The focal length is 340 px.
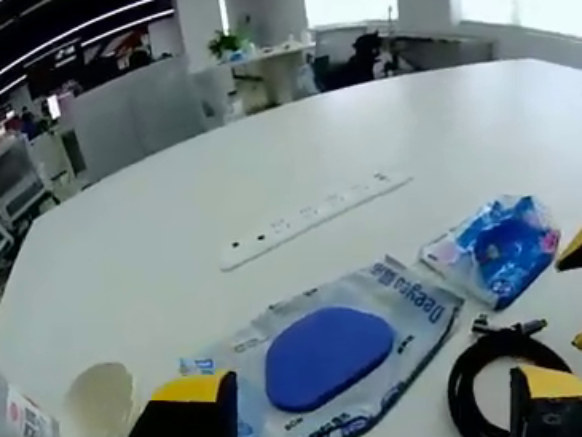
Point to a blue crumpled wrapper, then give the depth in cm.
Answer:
[495, 243], 28.6 cm

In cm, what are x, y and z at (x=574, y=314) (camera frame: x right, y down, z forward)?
(24.6, 8.6, 21.1)

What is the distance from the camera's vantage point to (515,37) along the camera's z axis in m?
1.748

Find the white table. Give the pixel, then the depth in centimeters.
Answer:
(346,158), 55.8 centimeters

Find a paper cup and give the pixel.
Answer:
(101,402)

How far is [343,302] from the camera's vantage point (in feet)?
0.950

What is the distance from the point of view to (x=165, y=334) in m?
0.318

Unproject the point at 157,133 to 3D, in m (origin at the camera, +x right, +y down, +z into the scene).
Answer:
(-0.464, -0.285, 1.059)

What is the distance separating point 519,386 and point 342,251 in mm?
284

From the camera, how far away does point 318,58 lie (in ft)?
8.052

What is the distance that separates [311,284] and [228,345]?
107mm

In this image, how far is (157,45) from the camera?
5079 millimetres

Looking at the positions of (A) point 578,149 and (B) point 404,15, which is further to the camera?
(B) point 404,15

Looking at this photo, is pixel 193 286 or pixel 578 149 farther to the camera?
pixel 578 149

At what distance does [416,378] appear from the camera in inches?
8.63

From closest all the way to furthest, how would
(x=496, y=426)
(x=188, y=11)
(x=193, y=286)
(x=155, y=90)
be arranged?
(x=496, y=426)
(x=193, y=286)
(x=155, y=90)
(x=188, y=11)

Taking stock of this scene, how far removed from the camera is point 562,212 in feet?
1.065

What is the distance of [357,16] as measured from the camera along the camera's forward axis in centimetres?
318.8

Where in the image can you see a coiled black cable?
[501, 377]

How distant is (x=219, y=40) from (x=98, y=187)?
9.940 feet

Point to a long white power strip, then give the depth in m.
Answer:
(318,217), 0.428 m

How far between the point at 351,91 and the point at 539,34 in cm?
179.8
